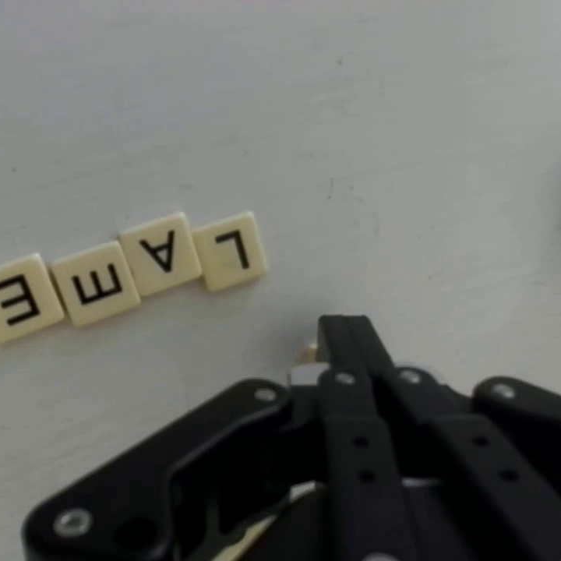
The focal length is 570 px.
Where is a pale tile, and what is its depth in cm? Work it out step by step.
Position in the image: (97, 289)
Edges: (61, 296), (129, 271)
Size in pixels = √((129 − 61)² + (296 − 271)²) = 72 px
Real size ≈ 1.9 cm
Distance from the camera = focal length × real size ÷ size in pixels = 570 × 1.9 ÷ 72 = 15.0 cm
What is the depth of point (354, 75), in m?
0.17
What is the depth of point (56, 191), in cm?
14.8
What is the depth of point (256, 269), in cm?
16.6
